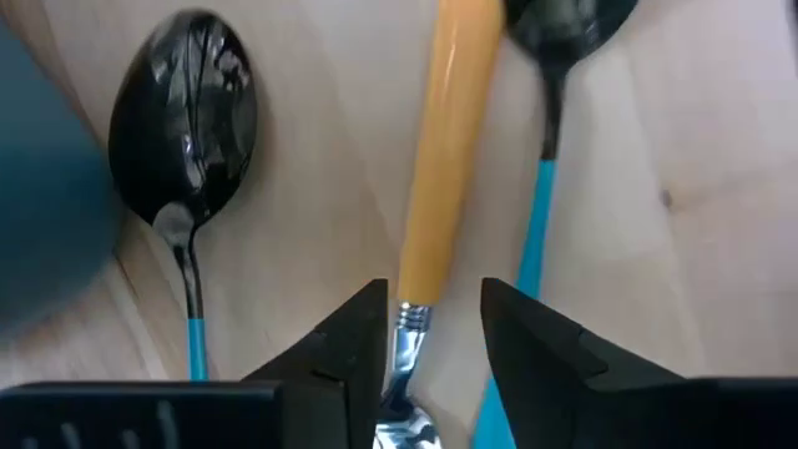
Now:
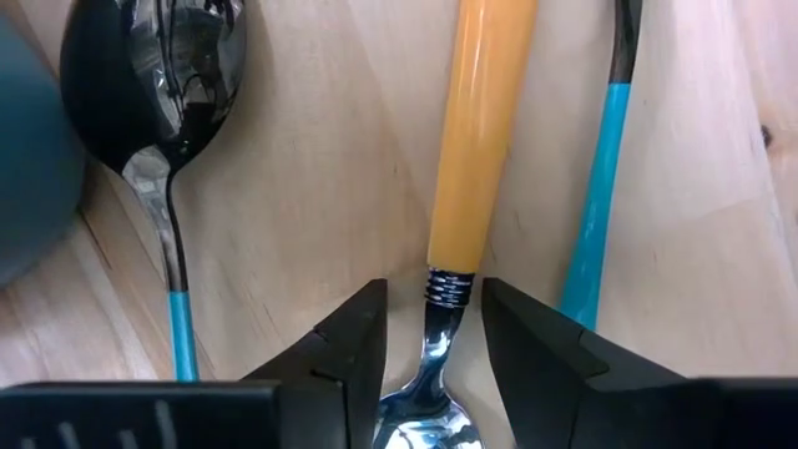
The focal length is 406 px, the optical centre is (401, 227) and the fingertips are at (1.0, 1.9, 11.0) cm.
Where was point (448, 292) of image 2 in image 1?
[414, 320]
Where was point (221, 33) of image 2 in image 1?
[234, 102]
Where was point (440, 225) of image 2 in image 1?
[408, 259]
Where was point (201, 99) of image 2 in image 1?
[219, 160]
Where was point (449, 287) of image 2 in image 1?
[414, 316]
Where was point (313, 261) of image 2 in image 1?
[306, 296]
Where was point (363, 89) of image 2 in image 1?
[348, 156]
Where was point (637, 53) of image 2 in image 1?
[563, 136]
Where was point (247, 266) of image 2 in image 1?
[252, 301]
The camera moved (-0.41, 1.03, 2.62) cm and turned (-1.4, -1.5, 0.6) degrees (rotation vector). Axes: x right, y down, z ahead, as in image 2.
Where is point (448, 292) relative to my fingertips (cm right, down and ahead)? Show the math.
In image 1: (414, 320)
Lens distortion: small
Without the rotation = (414, 320) rotated by (1.4, 1.5, -0.6) degrees = (425, 310)
Shift in x = 425 - 448 = -23 px
Pixels from centre = 425 - 401 = 24 px
Depth = (focal length × move right - pixels from centre × move ahead) / shift = (406 × (-0.41) - 24 × 2.62) / (-23) = (-166.46 - 62.88) / (-23) = -229.34 / (-23) = 10.0 cm
Right of the camera = (x - centre x) × depth / focal length = (448 - 401) × 10.0 / 406 = 1.2 cm
Down from the camera = (y - centre y) × depth / focal length = (292 - 227) × 10.0 / 406 = 1.6 cm
Offset = (right, down, depth) - fingertips = (1.2, 1.6, 10.0) - (1.0, 1.9, 11.0) = (0.2, -0.3, -1.0) cm
Between the fingers? yes
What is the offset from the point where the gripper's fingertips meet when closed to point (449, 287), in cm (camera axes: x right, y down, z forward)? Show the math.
In image 1: (414, 316)
Lens distortion: small
Without the rotation = (414, 316) rotated by (1.4, 1.5, -0.6) degrees = (425, 306)
Shift in x = 425 - 449 = -24 px
Pixels from centre = 425 - 401 = 24 px
Depth = (focal length × move right - pixels from centre × move ahead) / shift = (406 × (-0.41) - 24 × 2.62) / (-24) = (-166.46 - 62.88) / (-24) = -229.34 / (-24) = 9.6 cm
Right of the camera = (x - centre x) × depth / focal length = (449 - 401) × 9.6 / 406 = 1.1 cm
Down from the camera = (y - centre y) × depth / focal length = (287 - 227) × 9.6 / 406 = 1.4 cm
Offset = (right, down, depth) - fingertips = (1.1, 1.4, 9.6) - (1.0, 1.9, 11.0) = (0.1, -0.5, -1.4) cm
Between the fingers? yes
